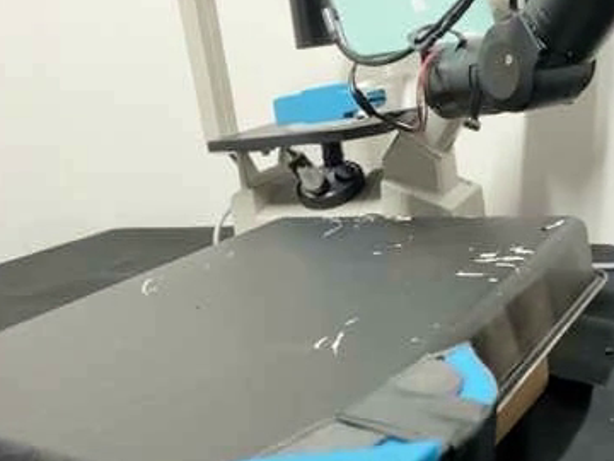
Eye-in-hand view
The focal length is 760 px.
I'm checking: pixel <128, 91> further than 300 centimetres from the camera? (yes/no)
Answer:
No
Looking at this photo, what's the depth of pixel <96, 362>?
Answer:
37 centimetres
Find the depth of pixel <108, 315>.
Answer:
45 centimetres
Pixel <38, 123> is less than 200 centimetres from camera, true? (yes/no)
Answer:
Yes
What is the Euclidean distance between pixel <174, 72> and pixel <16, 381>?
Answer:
90 centimetres
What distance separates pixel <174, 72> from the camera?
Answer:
120 centimetres
